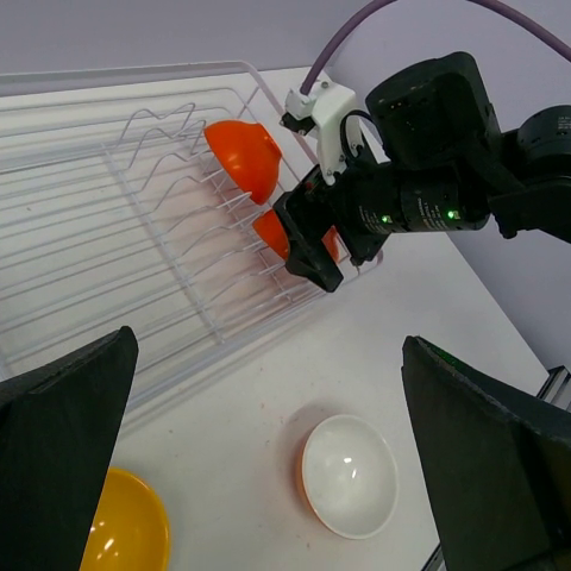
The rack at (75, 214) should sit in the middle of the final image. Adding canvas is not allowed, only trimming: which side, right or left?
right
A vertical line starts at the photo's centre and slides sideways. To cross the rack at (75, 214) before reaching a side edge, which way should it slide, right or left?
left
